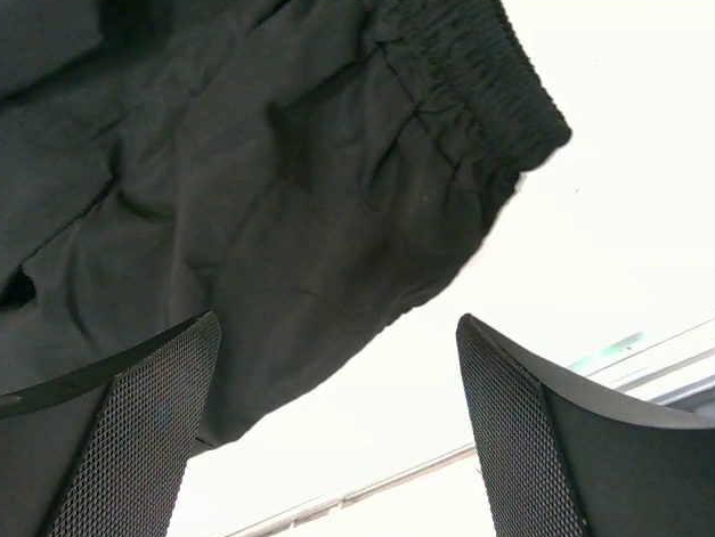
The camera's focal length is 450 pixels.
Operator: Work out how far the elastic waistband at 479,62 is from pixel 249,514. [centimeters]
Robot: approx. 38.7 cm
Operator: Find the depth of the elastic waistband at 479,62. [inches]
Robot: approx. 7.5 in
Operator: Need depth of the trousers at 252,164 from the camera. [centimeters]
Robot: approx. 20.7 cm
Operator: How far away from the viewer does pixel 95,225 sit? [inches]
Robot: approx. 9.2 in
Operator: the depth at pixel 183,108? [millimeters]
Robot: approx. 214 mm
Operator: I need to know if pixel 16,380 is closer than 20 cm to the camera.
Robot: no
